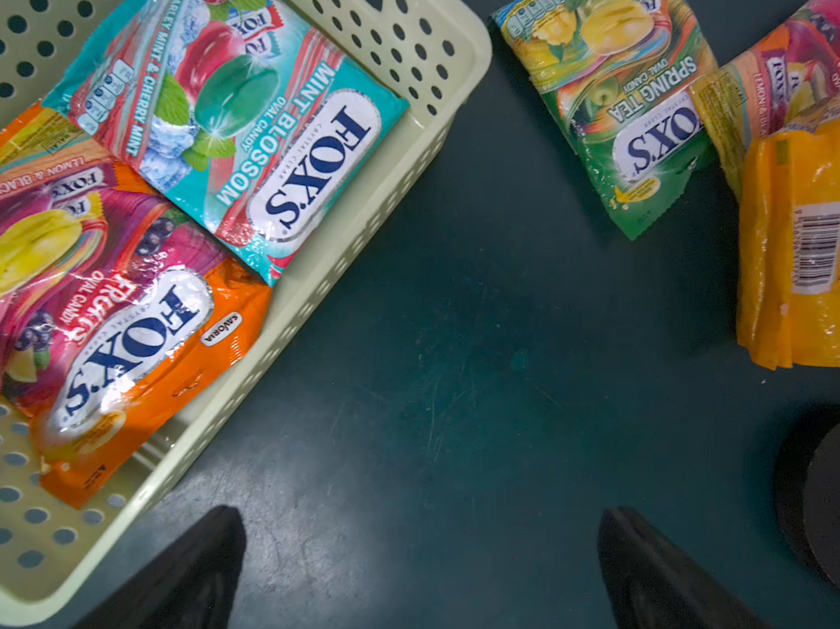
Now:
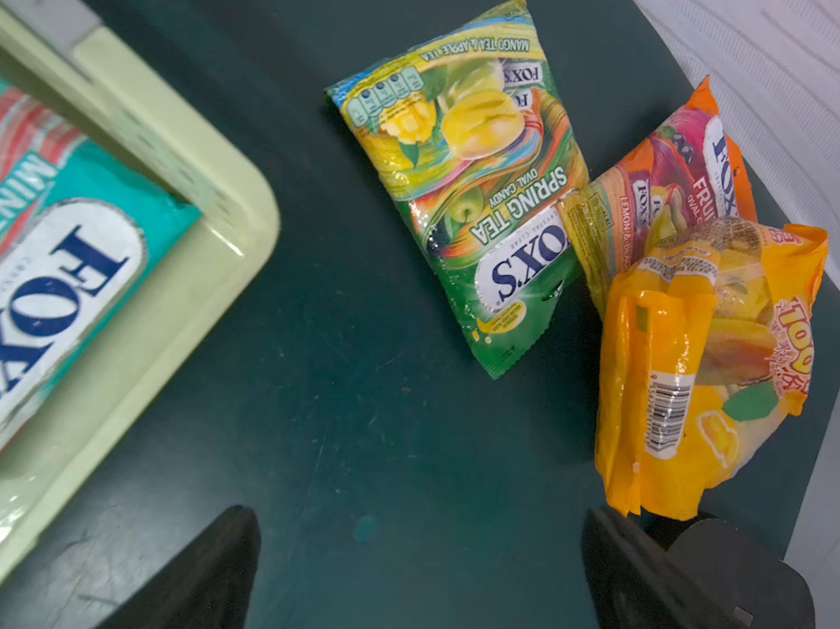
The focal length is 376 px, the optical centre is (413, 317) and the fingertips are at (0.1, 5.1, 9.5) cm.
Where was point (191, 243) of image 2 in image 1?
[399, 130]
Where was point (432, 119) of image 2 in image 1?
[573, 25]
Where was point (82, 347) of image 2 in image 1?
[344, 184]
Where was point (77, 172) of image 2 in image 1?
[345, 73]
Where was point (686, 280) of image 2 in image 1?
[831, 123]
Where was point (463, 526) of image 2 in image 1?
[603, 376]
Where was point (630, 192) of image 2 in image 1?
[764, 68]
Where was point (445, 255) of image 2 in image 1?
[586, 131]
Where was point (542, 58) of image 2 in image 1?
out of view
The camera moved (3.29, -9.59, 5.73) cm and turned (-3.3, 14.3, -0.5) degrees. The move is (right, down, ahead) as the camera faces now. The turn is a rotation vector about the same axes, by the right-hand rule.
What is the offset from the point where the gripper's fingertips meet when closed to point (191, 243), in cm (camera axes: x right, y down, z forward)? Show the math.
In image 1: (399, 130)
Lens distortion: small, but non-square pixels can throw off triangulation
Depth by eye ≈ 17.1 cm
Right of the camera ≈ -10.1 cm
Down from the camera ≈ -3.2 cm
Offset = (right, down, depth) − fingertips = (-10.1, -3.2, 17.1) − (0.1, 5.1, 9.5) = (-10.2, -8.3, 7.6) cm
Between the fingers? no
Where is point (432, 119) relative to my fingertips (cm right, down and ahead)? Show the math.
In image 1: (573, 25)
Lens distortion: small, but non-square pixels can throw off triangulation
Depth by eye ≈ 19.7 cm
Right of the camera ≈ 1.0 cm
Down from the camera ≈ -9.7 cm
Offset = (right, down, depth) − fingertips = (1.0, -9.7, 19.7) − (0.1, 5.1, 9.5) = (0.9, -14.8, 10.2) cm
Between the fingers? no
